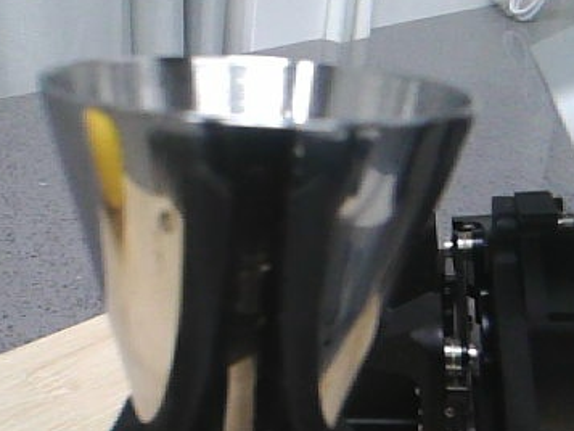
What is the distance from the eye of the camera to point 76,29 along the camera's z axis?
2.126 ft

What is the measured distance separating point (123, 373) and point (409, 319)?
118 millimetres

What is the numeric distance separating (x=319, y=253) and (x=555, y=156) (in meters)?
0.551

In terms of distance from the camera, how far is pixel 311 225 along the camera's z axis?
0.065 meters

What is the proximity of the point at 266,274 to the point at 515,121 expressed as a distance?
2.035 feet

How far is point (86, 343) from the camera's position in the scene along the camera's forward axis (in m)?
0.300

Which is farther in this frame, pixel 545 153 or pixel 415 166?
pixel 545 153

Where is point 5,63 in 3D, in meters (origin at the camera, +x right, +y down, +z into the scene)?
(-0.226, -0.122, 0.626)

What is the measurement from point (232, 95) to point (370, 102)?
19 millimetres

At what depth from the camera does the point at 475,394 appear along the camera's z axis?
21.2 centimetres

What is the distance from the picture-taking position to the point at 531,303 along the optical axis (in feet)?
0.724

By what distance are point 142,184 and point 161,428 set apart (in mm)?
29

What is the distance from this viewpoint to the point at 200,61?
0.108m

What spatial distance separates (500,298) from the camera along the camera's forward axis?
22.0 centimetres

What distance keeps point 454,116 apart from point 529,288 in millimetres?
162

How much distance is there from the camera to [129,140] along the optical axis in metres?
0.063

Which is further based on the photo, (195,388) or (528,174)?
(528,174)

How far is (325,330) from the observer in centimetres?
7.3

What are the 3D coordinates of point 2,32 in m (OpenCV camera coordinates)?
(-0.224, -0.144, 0.616)

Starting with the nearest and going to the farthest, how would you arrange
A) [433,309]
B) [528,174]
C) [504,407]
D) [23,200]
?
[504,407] < [433,309] < [23,200] < [528,174]

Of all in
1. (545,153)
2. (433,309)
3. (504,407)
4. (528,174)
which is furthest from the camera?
(545,153)

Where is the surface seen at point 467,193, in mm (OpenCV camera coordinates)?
(113, -14, 510)

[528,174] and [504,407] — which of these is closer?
[504,407]
